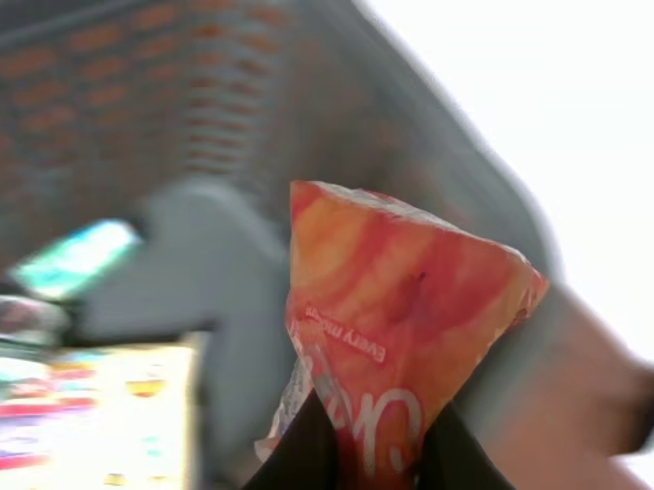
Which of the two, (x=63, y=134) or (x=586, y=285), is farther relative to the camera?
(x=586, y=285)

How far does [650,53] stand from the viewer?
38.7cm

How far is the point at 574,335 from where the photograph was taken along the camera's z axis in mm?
592

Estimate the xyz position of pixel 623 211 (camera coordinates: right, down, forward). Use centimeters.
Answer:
(35.1, -4.0, 49.1)

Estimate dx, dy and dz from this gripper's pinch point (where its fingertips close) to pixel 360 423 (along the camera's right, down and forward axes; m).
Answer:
(-0.002, -0.005, -0.023)

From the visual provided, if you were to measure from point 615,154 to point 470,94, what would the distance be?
0.182m

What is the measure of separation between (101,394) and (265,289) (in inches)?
6.38

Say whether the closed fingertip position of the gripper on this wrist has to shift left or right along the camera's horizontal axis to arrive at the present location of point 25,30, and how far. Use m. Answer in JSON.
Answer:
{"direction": "left", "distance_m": 0.146}

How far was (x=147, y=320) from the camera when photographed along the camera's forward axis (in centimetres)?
40.0

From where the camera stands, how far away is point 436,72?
55.3 cm

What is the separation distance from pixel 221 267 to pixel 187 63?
0.198m

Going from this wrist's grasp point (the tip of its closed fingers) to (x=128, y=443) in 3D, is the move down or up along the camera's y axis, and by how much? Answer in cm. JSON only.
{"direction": "down", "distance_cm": 10.6}

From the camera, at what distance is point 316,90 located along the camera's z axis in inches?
11.94

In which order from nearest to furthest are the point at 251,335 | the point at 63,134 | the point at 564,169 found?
the point at 63,134, the point at 251,335, the point at 564,169

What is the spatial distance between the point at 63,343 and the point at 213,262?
0.135 meters

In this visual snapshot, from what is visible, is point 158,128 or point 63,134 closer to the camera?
point 63,134

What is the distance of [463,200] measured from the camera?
0.905 ft

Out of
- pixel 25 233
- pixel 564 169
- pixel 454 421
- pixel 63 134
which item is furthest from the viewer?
pixel 564 169

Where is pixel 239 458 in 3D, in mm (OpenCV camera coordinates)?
(-73, 181, 381)

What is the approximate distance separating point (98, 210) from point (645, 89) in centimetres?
50.9

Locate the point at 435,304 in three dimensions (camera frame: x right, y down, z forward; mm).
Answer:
(18, 10, 72)

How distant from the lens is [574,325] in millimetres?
598

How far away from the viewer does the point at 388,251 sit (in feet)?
0.249

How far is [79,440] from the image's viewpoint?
1.037 feet

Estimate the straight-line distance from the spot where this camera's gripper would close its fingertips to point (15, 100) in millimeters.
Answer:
242

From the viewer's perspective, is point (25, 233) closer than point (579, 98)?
Yes
